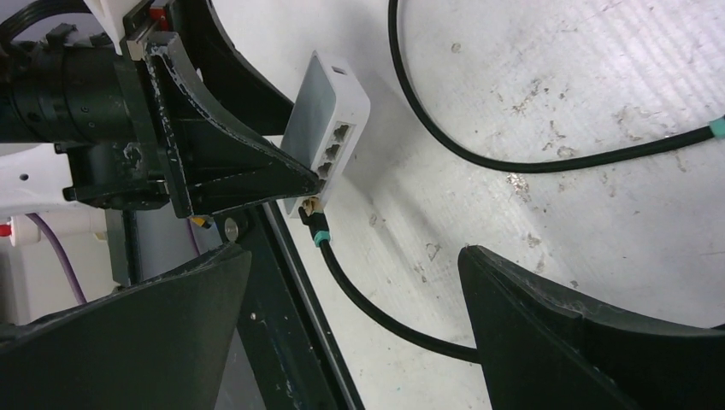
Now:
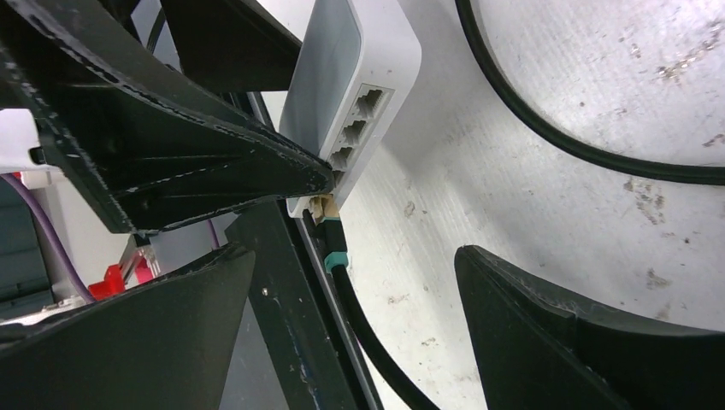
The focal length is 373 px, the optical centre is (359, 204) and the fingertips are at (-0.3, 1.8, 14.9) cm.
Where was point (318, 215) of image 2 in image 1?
[309, 211]
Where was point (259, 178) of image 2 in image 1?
[270, 183]
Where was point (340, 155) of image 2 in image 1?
[323, 169]
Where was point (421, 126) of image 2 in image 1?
[376, 157]
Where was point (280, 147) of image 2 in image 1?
[288, 160]
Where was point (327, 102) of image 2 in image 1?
[314, 136]
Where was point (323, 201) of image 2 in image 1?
[312, 202]
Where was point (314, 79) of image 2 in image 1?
[305, 123]
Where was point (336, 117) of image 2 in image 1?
[321, 143]
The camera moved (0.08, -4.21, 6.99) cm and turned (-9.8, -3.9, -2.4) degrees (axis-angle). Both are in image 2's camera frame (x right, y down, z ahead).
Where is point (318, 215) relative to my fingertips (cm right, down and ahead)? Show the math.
Same point in image 1: (309, 211)
Lens distortion: small
With the camera's turn undone = (309, 211) rotated by (9.8, 3.9, 2.4) degrees = (335, 145)
Shift in y = 145 - 215 = -70 px
Pixels from centre = 145 - 204 = -59 px
Depth = (focal length * move down - pixels from centre * move ahead) / shift = (373 * (-4.21) - (-59) * 6.99) / (-70) = (-1570.33 - (-412.41)) / (-70) = -1157.92 / (-70) = 16.5 cm
Right of the camera = (x - centre x) * depth / focal length = (318 - 359) * 16.5 / 373 = -1.8 cm
Down from the camera = (y - centre y) * depth / focal length = (215 - 204) * 16.5 / 373 = 0.5 cm
From the fingertips = (right, down, depth) - fingertips = (-1.8, 0.5, 16.5) - (-0.3, 1.8, 14.9) = (-1.5, -1.3, 1.6) cm
Would the fingertips close on that exact spot? no
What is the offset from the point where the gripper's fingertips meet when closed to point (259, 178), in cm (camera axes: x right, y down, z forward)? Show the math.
Same point in image 1: (270, 183)
Lens distortion: small
With the camera's turn undone = (270, 183) rotated by (9.8, 3.9, 2.4) degrees = (297, 115)
Shift in y = 115 - 178 = -63 px
Pixels from centre = 115 - 204 = -89 px
Depth = (focal length * move down - pixels from centre * move ahead) / shift = (373 * (-4.21) - (-89) * 6.99) / (-63) = (-1570.33 - (-622.11)) / (-63) = -948.22 / (-63) = 15.1 cm
Right of the camera = (x - centre x) * depth / focal length = (259 - 359) * 15.1 / 373 = -4.0 cm
Down from the camera = (y - centre y) * depth / focal length = (178 - 204) * 15.1 / 373 = -1.1 cm
From the fingertips = (right, down, depth) - fingertips = (-4.0, -1.1, 15.1) - (-0.3, 1.8, 14.9) = (-3.7, -2.9, 0.2) cm
Would the fingertips close on that exact spot? no
